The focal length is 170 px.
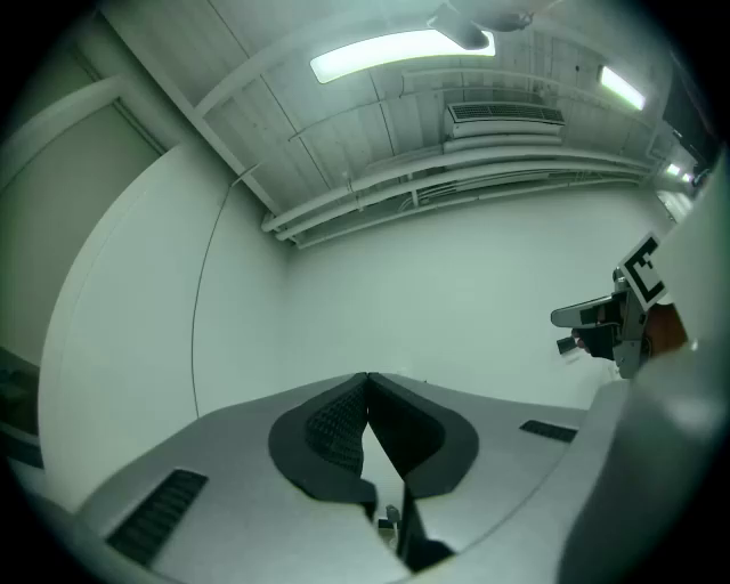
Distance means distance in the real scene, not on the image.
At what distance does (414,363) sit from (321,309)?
944 millimetres

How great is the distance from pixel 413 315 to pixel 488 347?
0.59m

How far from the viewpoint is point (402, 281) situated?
1446 millimetres

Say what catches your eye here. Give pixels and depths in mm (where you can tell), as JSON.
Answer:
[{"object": "air vent", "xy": [502, 115]}, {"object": "plain white wall", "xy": [456, 286], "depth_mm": 1270}, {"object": "long ceiling light", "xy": [399, 51]}]

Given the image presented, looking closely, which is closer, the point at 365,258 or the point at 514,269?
the point at 514,269

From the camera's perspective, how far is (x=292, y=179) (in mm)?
1607

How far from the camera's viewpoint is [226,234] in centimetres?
119.8

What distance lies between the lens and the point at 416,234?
1.62 metres

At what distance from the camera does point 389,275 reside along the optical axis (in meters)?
1.51

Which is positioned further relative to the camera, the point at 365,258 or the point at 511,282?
the point at 365,258

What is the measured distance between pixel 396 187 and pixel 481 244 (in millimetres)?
934

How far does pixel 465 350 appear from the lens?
1.05 m

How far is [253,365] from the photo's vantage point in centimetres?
118.4

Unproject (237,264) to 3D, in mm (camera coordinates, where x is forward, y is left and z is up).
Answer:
(1281, 1109, 227)

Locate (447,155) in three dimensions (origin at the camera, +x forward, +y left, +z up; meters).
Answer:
(1.178, -0.703, 1.162)

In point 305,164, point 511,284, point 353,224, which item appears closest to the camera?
point 511,284

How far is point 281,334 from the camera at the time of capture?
158.9 centimetres

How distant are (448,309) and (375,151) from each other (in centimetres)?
165.8
